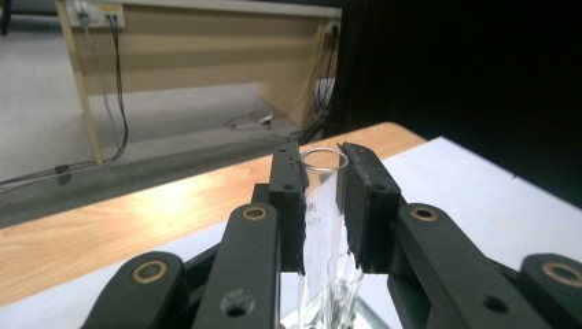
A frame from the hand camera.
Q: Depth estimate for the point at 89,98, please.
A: 4.3 ft.
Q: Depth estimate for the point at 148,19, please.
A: 3.9 ft.
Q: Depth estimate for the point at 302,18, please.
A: 5.1 ft.
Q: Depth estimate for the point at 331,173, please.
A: 0.3 ft.
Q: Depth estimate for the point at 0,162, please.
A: 4.3 ft.
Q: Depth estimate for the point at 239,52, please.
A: 4.9 ft.
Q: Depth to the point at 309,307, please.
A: 0.3 ft.
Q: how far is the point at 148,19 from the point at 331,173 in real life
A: 4.5 ft.
